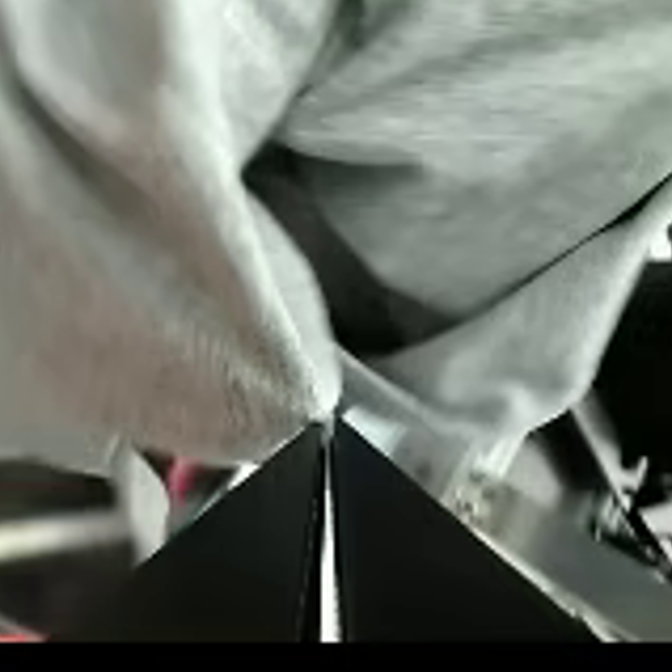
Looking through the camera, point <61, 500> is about 39.9 centimeters away.
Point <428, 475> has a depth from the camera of 58.1 centimeters.
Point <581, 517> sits 68.9 centimeters from the camera.
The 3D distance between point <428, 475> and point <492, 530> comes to 5.2 centimeters.
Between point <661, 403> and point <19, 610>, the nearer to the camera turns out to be point <19, 610>.
